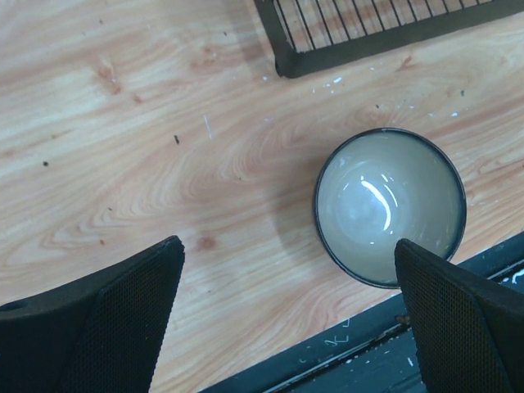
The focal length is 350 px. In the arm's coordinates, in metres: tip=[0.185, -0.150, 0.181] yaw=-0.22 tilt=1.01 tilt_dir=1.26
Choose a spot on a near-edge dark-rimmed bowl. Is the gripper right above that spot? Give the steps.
Near-edge dark-rimmed bowl: at (383, 155)
Where the gripper would land: (261, 244)
Error right in the picture ≈ 0.098 m
Error up in the picture ≈ 0.077 m
Picture right, in the arm's axes = (cos(yaw), sin(yaw)) = (cos(-0.22), sin(-0.22)) = (0.976, -0.218)
Picture up, in the arm's axes = (-sin(yaw), cos(yaw)) = (0.218, 0.976)
Move = error right · picture right + error up · picture up = 0.098 · (0.976, -0.218) + 0.077 · (0.218, 0.976) = (0.112, 0.054) m
Goal = tip + move = (0.185, -0.150) + (0.112, 0.054) = (0.297, -0.096) m
Distance to move = √(0.112² + 0.054²) = 0.124 m
Lined up (within 0.02 m)? 0.124 ≥ 0.02, so no
